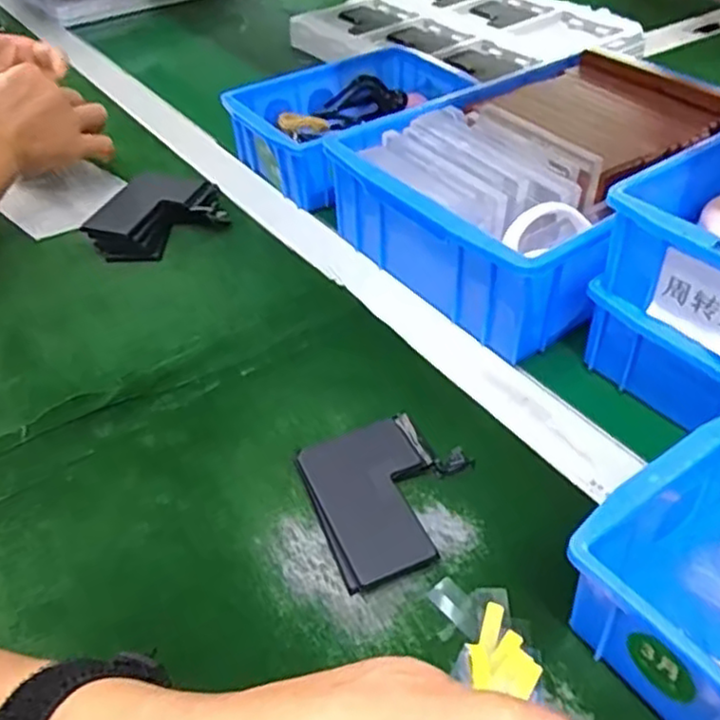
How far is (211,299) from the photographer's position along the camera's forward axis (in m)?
0.50

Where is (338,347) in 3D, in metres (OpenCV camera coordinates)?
(-0.014, -0.008, 0.454)

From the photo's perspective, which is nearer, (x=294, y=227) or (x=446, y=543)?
(x=446, y=543)

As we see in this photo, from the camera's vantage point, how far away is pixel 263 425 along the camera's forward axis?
0.41 meters

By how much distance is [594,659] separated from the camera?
303mm

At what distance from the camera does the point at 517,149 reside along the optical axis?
19.28 inches

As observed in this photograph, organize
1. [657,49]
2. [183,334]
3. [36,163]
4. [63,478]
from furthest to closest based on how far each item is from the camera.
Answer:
[657,49]
[36,163]
[183,334]
[63,478]

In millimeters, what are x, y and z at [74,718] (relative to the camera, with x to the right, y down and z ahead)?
(-79, 99, 195)

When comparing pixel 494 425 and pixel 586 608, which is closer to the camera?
pixel 586 608

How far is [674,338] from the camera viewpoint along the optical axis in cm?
36.8

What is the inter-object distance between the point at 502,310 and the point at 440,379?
0.186 ft

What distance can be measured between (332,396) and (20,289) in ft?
0.85

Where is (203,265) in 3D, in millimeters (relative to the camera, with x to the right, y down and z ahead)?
(-120, -73, 540)

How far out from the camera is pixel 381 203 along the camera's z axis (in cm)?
47.1

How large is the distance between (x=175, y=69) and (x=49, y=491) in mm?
923

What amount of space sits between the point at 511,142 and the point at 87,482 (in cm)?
35.6

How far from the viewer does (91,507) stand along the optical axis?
1.218ft

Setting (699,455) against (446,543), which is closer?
(699,455)

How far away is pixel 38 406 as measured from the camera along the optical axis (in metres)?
0.42

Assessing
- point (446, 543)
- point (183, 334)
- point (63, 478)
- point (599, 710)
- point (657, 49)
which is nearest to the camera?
point (599, 710)

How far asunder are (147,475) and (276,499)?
7.5 centimetres

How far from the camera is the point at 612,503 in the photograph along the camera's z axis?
289 millimetres

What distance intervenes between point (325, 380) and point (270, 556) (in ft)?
0.41
